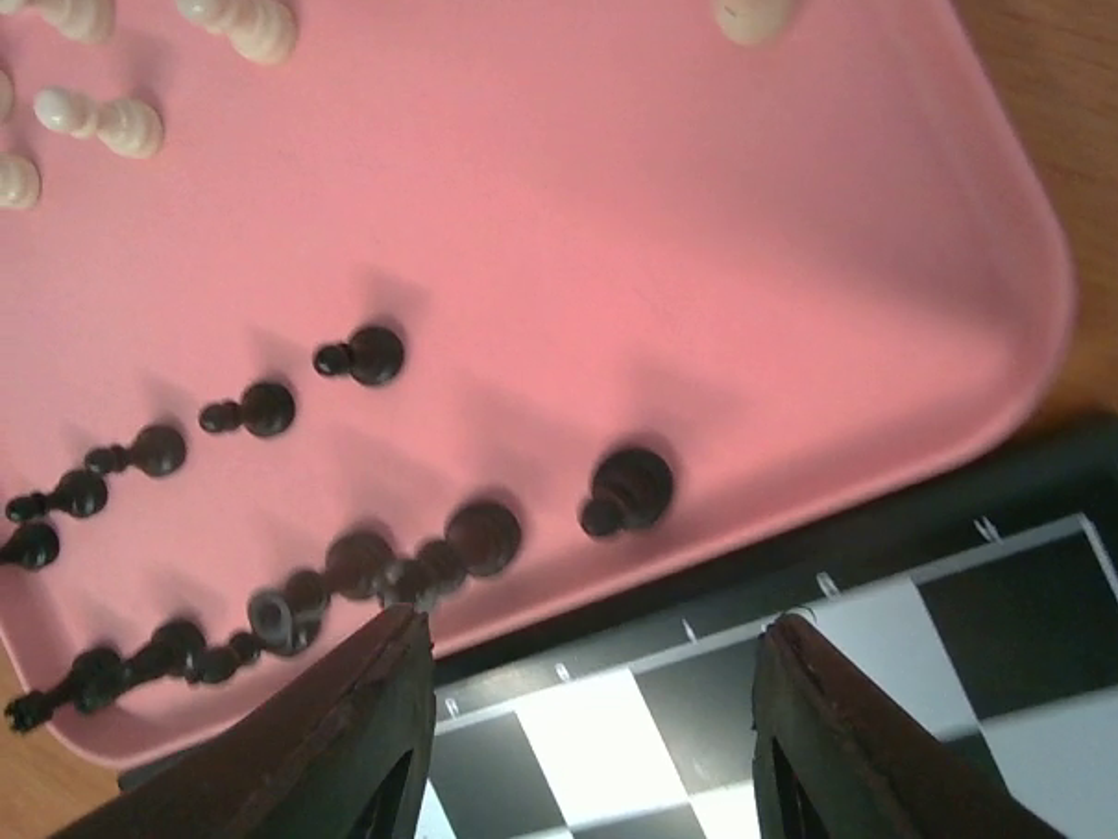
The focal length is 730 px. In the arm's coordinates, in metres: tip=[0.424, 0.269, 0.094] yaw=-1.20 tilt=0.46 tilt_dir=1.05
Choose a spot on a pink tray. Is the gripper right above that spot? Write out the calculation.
Pink tray: at (778, 261)
Going straight down, the gripper lands at: (695, 517)
Gap right in the image ≈ 0.016 m
Gap up in the image ≈ 0.056 m
Image right, in the arm's axes = (cos(yaw), sin(yaw)) = (cos(-1.20), sin(-1.20)) = (0.362, -0.932)
Image up, in the arm's axes = (-sin(yaw), cos(yaw)) = (0.932, 0.362)
Move = gap right * image right + gap up * image up = 0.016 * (0.362, -0.932) + 0.056 * (0.932, 0.362) = (0.058, 0.005) m
Target = tip + move = (0.424, 0.269) + (0.058, 0.005) = (0.482, 0.274) m
Length of the move = sqrt(0.058^2 + 0.005^2) = 0.058 m
Lined up (within 0.02 m)? 0.058 >= 0.02, so no
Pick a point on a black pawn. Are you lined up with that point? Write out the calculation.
Black pawn: at (372, 357)
Going straight down, the gripper lands at: (695, 517)
Gap right in the image ≈ -0.079 m
Gap up in the image ≈ 0.035 m
Image right, in the arm's axes = (cos(yaw), sin(yaw)) = (cos(-1.20), sin(-1.20)) = (0.362, -0.932)
Image up, in the arm's axes = (-sin(yaw), cos(yaw)) = (0.932, 0.362)
Move = gap right * image right + gap up * image up = -0.079 * (0.362, -0.932) + 0.035 * (0.932, 0.362) = (0.004, 0.086) m
Target = tip + move = (0.424, 0.269) + (0.004, 0.086) = (0.428, 0.355) m
Length of the move = sqrt(0.004^2 + 0.086^2) = 0.086 m
Lined up (within 0.02 m)? 0.086 >= 0.02, so no
